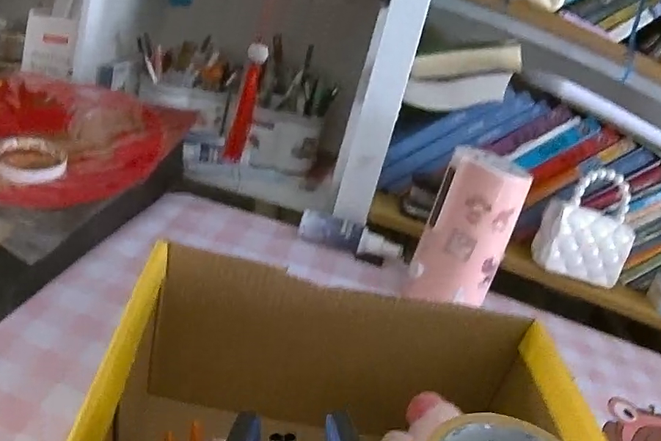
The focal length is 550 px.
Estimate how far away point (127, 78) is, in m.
0.746
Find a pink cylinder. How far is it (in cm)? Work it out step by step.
Location: (473, 234)
Opposite edges: (428, 216), (506, 247)
Span in the image = √((506 - 428)² + (247 - 216)²) = 84 px
Physical span ≈ 8.2 cm
Distance from the camera = focal length · physical span / span in the image = 550 · 8.2 / 84 = 53.7 cm
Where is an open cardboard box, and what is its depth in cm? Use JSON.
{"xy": [341, 329], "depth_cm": 32.5}
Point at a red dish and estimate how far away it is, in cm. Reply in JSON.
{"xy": [33, 131], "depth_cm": 54.4}
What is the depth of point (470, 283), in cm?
51.9
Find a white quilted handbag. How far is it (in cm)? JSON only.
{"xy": [583, 234], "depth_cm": 59.7}
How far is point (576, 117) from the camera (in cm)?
60.3
